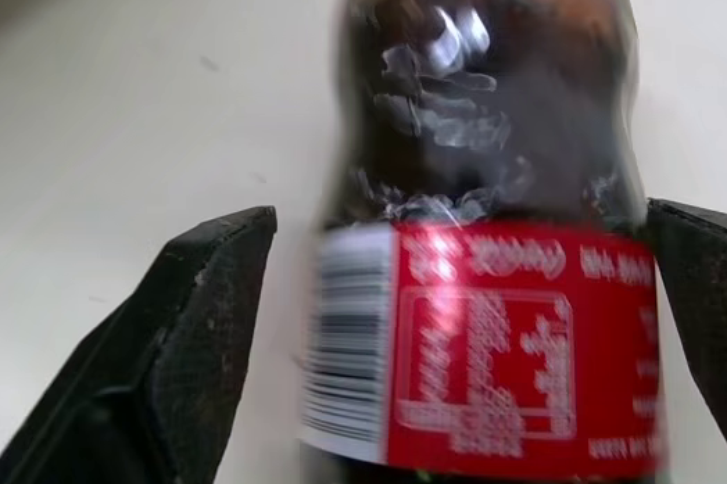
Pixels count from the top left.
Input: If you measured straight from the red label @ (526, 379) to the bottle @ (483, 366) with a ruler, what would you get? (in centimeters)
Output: 0.6 centimeters
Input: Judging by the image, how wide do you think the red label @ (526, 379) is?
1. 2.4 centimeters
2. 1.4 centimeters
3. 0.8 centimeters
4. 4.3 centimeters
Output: 4
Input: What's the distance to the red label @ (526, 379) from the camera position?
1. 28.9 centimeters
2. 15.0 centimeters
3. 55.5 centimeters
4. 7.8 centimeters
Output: 4
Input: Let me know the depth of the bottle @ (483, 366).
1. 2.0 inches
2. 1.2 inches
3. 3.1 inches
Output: 3
